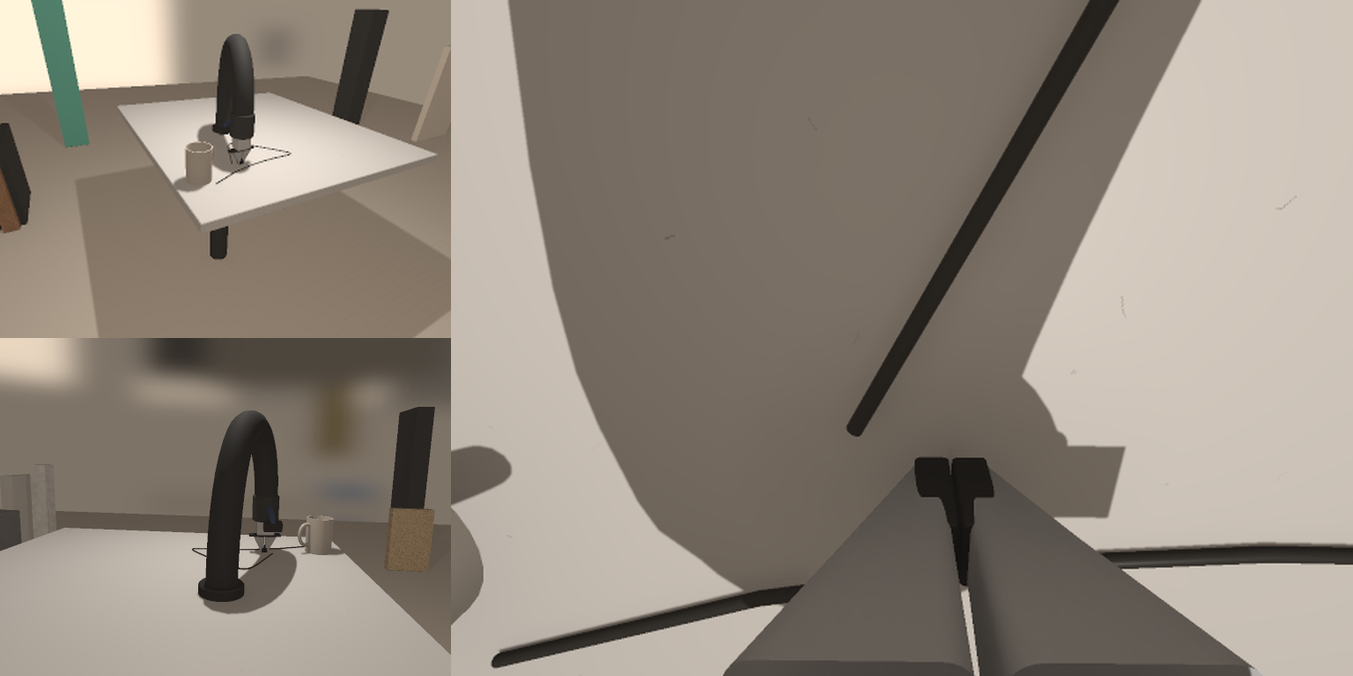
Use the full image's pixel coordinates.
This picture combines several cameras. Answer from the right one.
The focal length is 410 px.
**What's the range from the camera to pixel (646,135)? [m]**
roughly 0.070 m

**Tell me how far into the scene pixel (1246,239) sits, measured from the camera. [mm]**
roughly 75 mm

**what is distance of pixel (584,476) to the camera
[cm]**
roughly 9.8 cm

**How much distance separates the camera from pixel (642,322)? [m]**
roughly 0.083 m

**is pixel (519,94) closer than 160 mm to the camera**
yes

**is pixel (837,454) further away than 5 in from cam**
no

